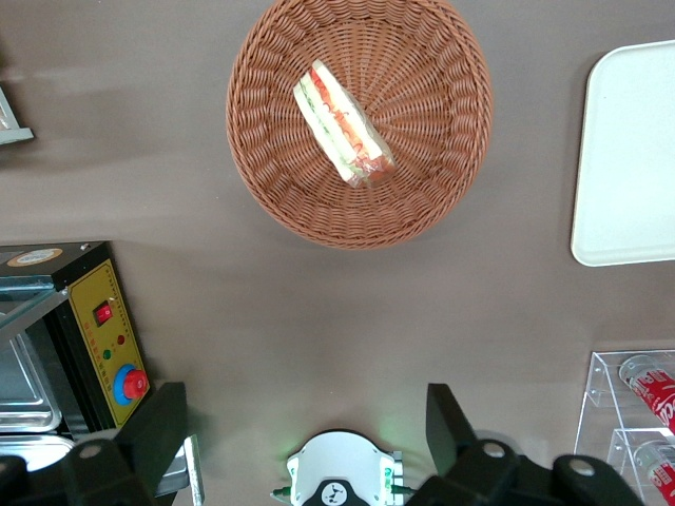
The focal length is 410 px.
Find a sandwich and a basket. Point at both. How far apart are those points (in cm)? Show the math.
Sandwich: at (343, 125), depth ≈ 40.9 cm
Basket: at (422, 201), depth ≈ 50.1 cm
Offset across the image ≈ 11.6 cm
Depth offset = 50.1 - 40.9 = 9.2 cm
Total distance = sqrt(offset across the image^2 + depth offset^2) = sqrt(11.6^2 + 9.2^2) = 14.8 cm
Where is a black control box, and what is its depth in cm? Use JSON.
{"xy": [100, 337], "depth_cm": 54.5}
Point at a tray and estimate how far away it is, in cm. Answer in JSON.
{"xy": [633, 158], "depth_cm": 49.7}
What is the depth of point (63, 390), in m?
0.516
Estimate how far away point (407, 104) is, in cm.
47.5
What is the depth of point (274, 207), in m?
0.493
